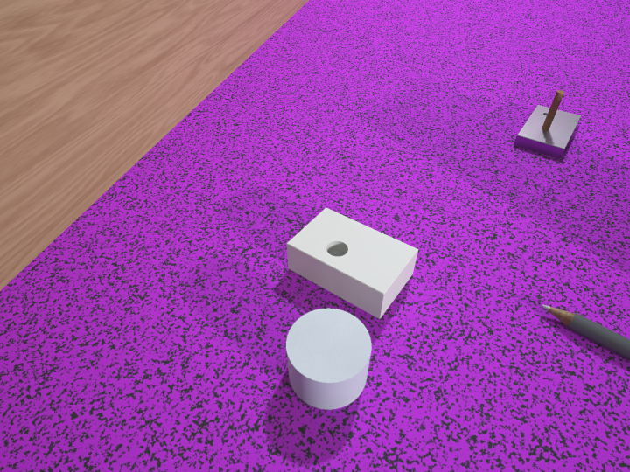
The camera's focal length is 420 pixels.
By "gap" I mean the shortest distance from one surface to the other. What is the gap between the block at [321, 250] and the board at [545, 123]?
0.214 m

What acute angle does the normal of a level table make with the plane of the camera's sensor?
44 deg

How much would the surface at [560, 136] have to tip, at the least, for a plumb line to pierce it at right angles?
0 deg

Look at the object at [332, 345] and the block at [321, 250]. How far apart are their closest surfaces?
0.027 m

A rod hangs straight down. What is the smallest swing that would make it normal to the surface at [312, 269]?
90 deg

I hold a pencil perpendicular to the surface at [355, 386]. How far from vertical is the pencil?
90 deg

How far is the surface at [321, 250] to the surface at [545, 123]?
0.287 m

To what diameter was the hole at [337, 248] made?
0.015 m

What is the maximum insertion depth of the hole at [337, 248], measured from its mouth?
0.009 m

